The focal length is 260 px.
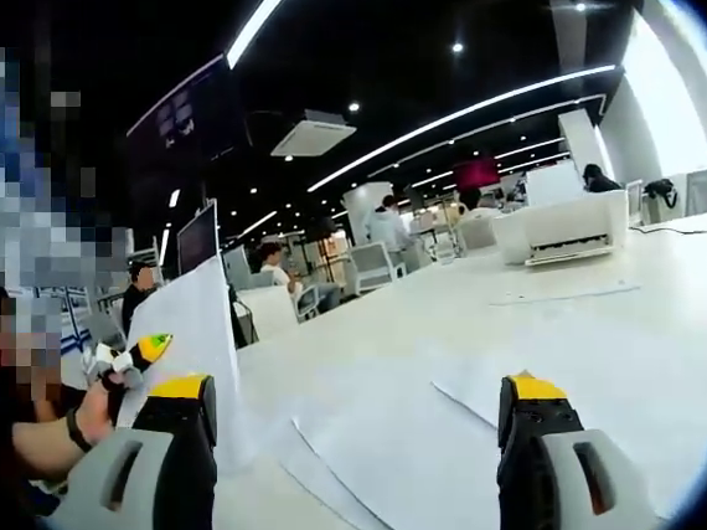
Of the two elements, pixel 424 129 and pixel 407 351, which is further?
pixel 424 129

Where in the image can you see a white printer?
(560, 229)

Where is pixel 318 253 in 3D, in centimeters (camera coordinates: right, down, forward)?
(-65.9, -20.8, 485.6)

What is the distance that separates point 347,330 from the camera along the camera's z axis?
1.676 feet

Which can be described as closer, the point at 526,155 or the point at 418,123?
the point at 418,123

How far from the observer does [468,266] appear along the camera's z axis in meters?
0.845

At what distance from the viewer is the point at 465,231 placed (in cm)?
232.0

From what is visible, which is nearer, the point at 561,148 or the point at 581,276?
the point at 581,276

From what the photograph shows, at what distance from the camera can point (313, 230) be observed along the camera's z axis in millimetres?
4907

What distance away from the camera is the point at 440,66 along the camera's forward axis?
236.8 centimetres

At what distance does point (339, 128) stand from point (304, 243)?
236.7 cm

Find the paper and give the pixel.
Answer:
[195, 322]

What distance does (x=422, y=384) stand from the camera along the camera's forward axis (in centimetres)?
25.1

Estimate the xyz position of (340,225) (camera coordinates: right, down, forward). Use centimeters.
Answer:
(-25.5, -77.6, 508.2)

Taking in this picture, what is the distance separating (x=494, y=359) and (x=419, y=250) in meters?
3.379

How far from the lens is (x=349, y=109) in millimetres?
3013

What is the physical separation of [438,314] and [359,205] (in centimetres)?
460.6

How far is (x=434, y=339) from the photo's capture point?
35.5cm

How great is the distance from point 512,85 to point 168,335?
4.474 m
